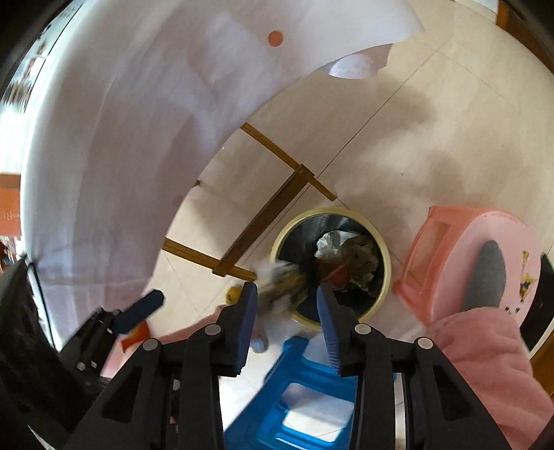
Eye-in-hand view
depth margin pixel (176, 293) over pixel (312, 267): 0.39 meters.
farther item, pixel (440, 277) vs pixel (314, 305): Pixel (314, 305).
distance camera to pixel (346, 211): 0.38 meters.
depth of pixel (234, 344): 0.07 meters.
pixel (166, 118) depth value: 0.10 meters.
